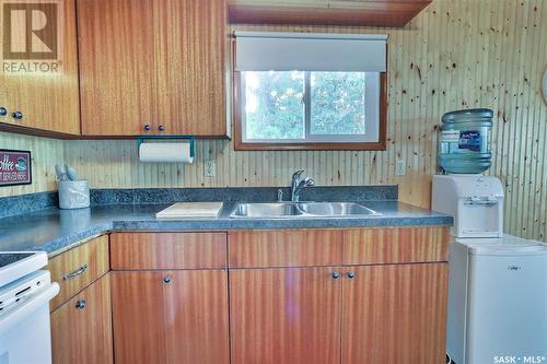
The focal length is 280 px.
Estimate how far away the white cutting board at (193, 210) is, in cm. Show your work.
Edges: (157, 212), (220, 212)
Real size: about 34.3 cm
Size in the image = 220 - 157 = 63 px
Depth = focal length * real size / size in the image = 280 * 34.3 / 63 = 152.4 cm
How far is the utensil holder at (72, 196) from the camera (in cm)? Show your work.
Edges: (58, 194), (90, 194)
Real size: about 19.7 cm
Size in the image = 90 - 58 = 32 px
Depth = focal length * real size / size in the image = 280 * 19.7 / 32 = 172.4 cm
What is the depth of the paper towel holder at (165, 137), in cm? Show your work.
Edges: (137, 136), (194, 148)
Real size: about 39.3 cm
Size in the image = sqrt((194 - 137)^2 + (148 - 136)^2) = 58 px
Depth = focal length * real size / size in the image = 280 * 39.3 / 58 = 189.7 cm
